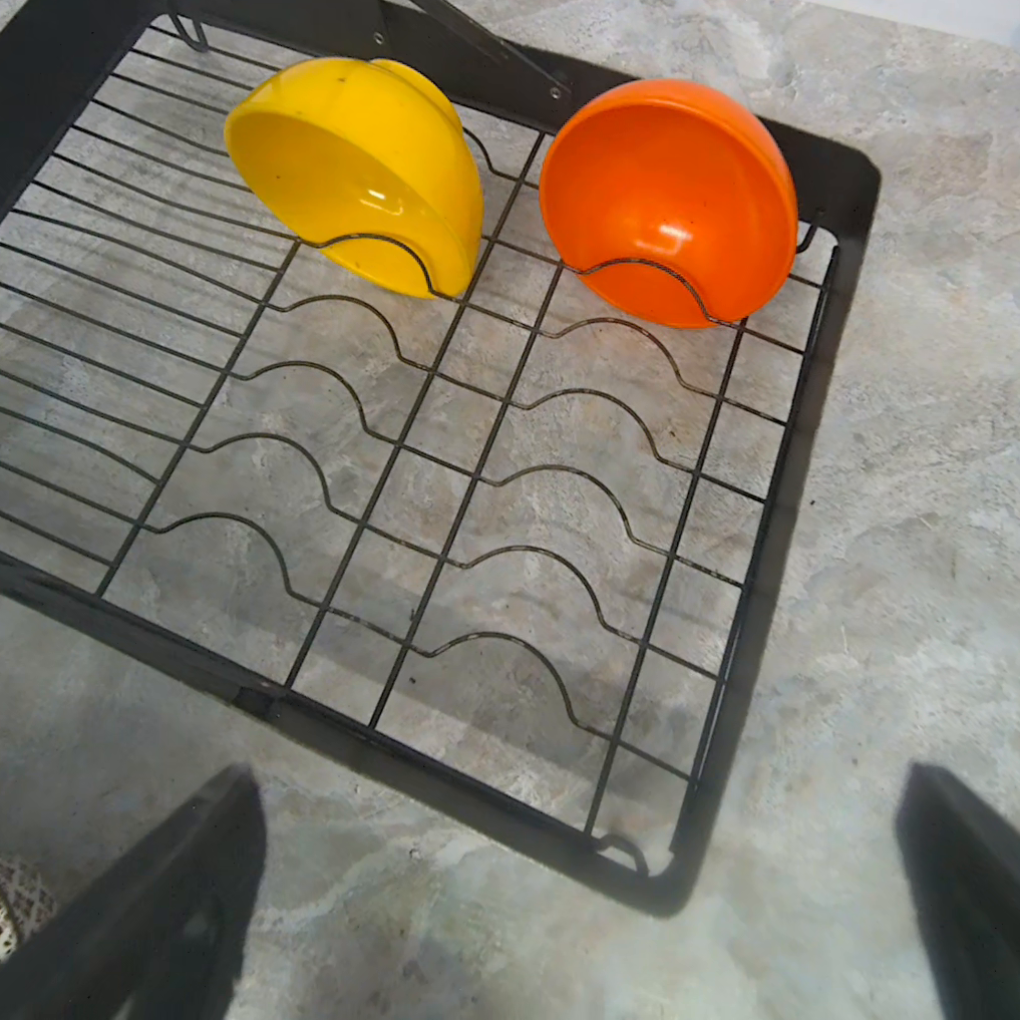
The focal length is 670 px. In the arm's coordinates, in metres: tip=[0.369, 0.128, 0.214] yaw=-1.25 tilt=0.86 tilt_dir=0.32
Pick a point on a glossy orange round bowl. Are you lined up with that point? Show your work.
Glossy orange round bowl: pixel (665, 174)
Where the gripper would land, going straight down: (576, 745)
Gap right in the image ≈ 0.038 m
Gap up in the image ≈ 0.211 m
Image right, in the arm's axes = (cos(yaw), sin(yaw)) = (cos(-1.25), sin(-1.25)) = (0.315, -0.949)
Image up, in the arm's axes = (-sin(yaw), cos(yaw)) = (0.949, 0.315)
Move = gap right * image right + gap up * image up = 0.038 * (0.315, -0.949) + 0.211 * (0.949, 0.315) = (0.212, 0.030) m
Goal = tip + move = (0.369, 0.128) + (0.212, 0.030) = (0.581, 0.158) m
Distance to move = sqrt(0.212^2 + 0.030^2) = 0.214 m
Lined up (within 0.02 m)? 0.214 >= 0.02, so no
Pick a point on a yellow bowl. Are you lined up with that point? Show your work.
Yellow bowl: pixel (337, 135)
Where the gripper would land, going straight down: (576, 745)
Gap right in the image ≈ -0.095 m
Gap up in the image ≈ 0.213 m
Image right, in the arm's axes = (cos(yaw), sin(yaw)) = (cos(-1.25), sin(-1.25)) = (0.315, -0.949)
Image up, in the arm's axes = (-sin(yaw), cos(yaw)) = (0.949, 0.315)
Move = gap right * image right + gap up * image up = -0.095 * (0.315, -0.949) + 0.213 * (0.949, 0.315) = (0.172, 0.157) m
Goal = tip + move = (0.369, 0.128) + (0.172, 0.157) = (0.541, 0.285) m
Distance to move = sqrt(0.172^2 + 0.157^2) = 0.233 m
Lined up (within 0.02 m)? 0.233 >= 0.02, so no
